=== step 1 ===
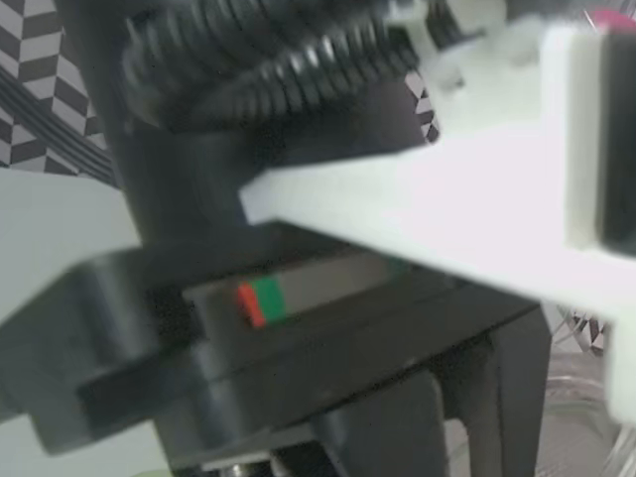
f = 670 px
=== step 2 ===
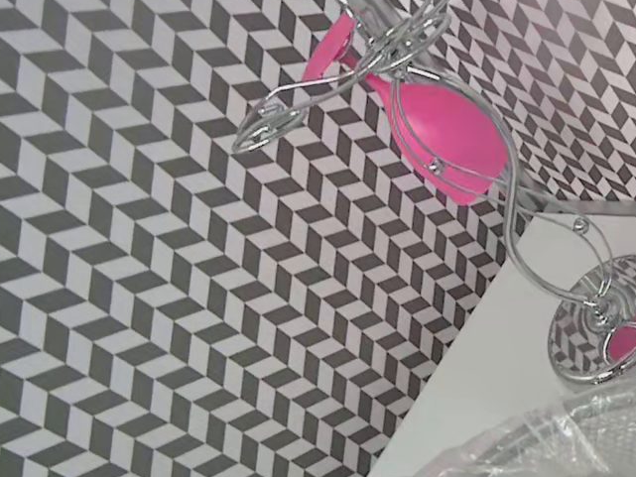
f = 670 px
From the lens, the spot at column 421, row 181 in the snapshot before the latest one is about 0.097 metres away.
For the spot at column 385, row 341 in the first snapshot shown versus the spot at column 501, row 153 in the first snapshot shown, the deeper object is the spot at column 385, row 341 in the first snapshot shown.
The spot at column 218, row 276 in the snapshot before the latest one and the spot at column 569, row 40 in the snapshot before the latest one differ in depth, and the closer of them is the spot at column 569, row 40 in the snapshot before the latest one.
